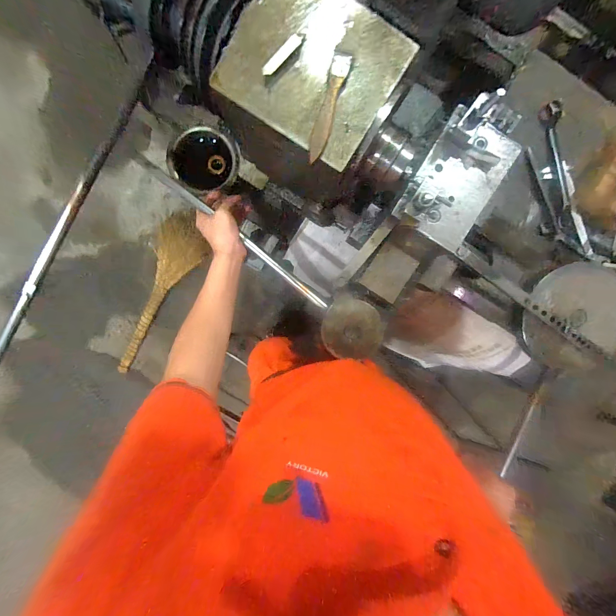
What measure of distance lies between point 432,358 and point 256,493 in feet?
2.454

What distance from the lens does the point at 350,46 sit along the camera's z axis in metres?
0.293

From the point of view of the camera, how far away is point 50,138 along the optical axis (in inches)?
53.84

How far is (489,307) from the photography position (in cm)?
51.6

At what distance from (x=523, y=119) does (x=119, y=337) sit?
5.335ft

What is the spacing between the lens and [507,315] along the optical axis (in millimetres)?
505

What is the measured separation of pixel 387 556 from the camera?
169mm

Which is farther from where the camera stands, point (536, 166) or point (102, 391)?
point (102, 391)

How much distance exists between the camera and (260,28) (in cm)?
29.3

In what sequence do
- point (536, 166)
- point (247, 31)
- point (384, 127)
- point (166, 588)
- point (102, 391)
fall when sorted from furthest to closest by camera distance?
point (102, 391)
point (536, 166)
point (384, 127)
point (247, 31)
point (166, 588)

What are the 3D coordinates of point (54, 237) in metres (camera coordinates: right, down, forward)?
(-0.361, -0.101, 0.403)

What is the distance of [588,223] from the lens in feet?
1.969

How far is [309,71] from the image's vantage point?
11.64 inches

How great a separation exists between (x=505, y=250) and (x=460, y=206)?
0.580 ft

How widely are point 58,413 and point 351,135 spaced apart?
148.9 cm

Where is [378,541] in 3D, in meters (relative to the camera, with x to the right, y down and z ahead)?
(0.044, 0.146, 0.177)

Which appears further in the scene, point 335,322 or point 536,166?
point 536,166

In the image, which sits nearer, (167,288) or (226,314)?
(226,314)

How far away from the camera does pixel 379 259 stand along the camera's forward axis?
0.457 m

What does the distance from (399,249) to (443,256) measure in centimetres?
8.2

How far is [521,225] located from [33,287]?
915mm

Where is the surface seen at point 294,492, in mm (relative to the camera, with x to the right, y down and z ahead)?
(-9, 130, 200)

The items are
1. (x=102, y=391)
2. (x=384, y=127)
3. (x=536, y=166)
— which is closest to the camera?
(x=384, y=127)
